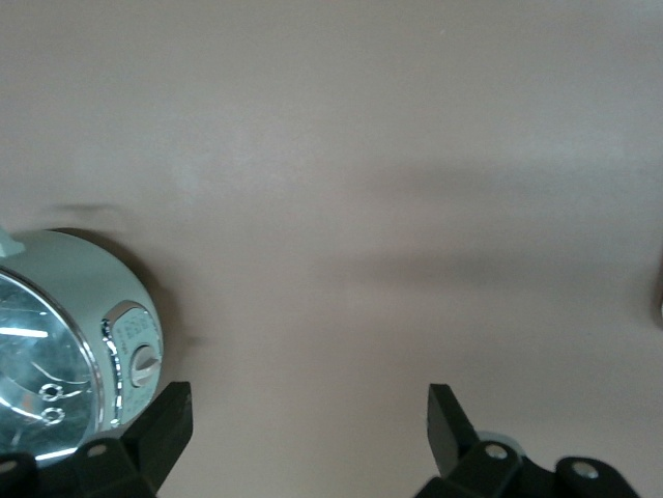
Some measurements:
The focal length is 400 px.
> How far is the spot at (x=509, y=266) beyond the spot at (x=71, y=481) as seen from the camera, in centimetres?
The gap is 35.1cm.
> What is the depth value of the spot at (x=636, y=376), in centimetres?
Approximately 47.2cm.
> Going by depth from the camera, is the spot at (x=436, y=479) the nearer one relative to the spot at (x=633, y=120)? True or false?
True.
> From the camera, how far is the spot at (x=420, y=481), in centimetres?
About 50.9cm from the camera.
